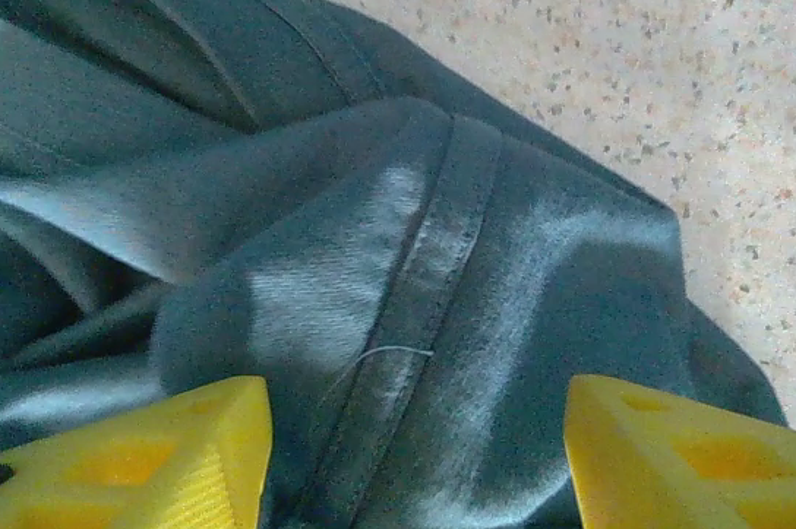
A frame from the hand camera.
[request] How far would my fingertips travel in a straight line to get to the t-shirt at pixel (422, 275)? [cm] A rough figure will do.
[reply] about 2 centimetres
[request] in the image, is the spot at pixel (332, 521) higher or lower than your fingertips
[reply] lower
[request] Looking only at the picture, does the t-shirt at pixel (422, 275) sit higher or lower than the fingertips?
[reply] higher
